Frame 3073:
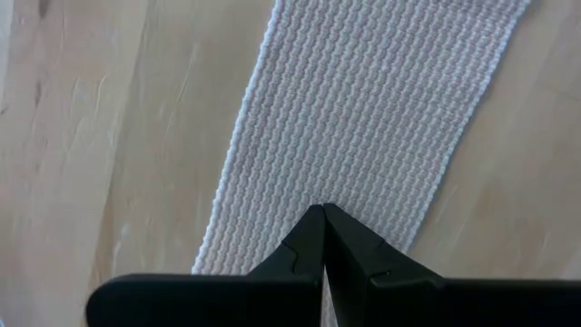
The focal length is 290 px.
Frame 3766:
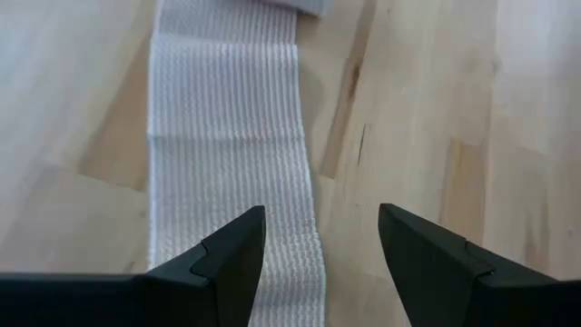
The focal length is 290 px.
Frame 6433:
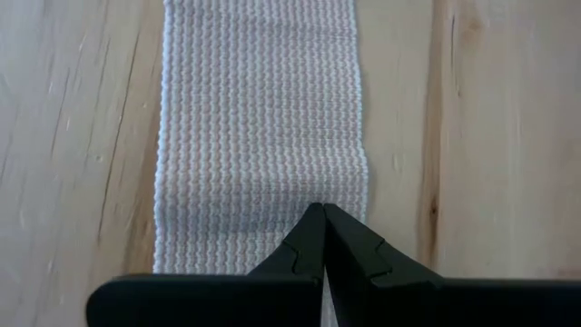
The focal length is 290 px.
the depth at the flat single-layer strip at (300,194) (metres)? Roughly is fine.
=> 0.11
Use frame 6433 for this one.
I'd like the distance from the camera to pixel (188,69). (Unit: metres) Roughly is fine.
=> 0.10
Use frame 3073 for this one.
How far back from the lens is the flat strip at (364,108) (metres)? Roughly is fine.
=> 0.10
